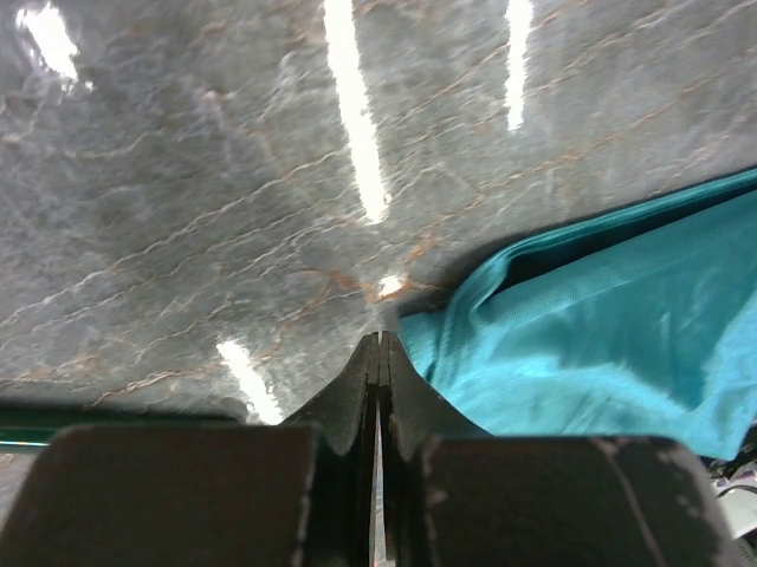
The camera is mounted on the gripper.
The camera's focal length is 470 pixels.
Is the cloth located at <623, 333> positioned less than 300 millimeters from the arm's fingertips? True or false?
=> true
